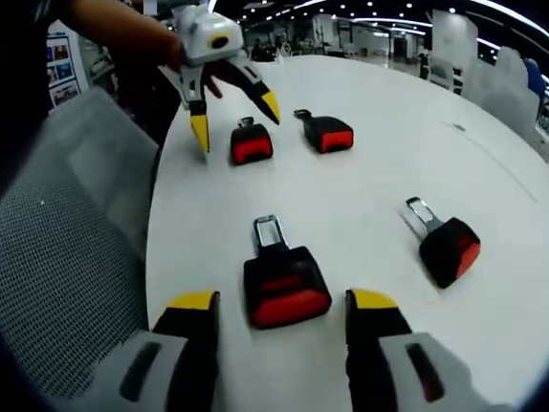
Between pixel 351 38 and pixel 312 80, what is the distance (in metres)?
5.842

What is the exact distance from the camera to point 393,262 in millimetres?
133

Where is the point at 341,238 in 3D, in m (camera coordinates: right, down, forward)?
(0.055, 0.026, 0.156)

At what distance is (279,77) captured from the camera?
64.0cm

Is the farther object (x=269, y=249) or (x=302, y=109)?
(x=302, y=109)

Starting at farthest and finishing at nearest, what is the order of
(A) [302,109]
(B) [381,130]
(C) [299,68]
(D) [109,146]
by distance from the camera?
(C) [299,68], (A) [302,109], (B) [381,130], (D) [109,146]

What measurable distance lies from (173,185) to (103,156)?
0.375ft

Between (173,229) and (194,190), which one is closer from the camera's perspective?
(173,229)

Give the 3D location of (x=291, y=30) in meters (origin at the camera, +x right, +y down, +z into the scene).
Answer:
(0.489, -5.122, 4.186)

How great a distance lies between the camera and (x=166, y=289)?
0.139 meters

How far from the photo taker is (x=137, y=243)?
6.86 inches

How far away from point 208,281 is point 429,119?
0.502 meters

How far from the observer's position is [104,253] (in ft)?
0.404

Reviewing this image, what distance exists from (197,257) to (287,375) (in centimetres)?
11.6

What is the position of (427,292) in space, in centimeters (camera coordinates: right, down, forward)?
(11.5, 6.5, 10.9)

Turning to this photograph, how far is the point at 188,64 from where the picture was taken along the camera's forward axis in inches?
7.95

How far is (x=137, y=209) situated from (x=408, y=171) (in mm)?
333

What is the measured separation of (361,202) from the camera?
180 millimetres

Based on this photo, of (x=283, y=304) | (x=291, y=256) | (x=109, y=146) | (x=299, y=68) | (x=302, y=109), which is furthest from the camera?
(x=299, y=68)

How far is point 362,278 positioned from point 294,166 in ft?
0.477

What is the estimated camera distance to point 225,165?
249 millimetres

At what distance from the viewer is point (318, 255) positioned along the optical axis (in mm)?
148
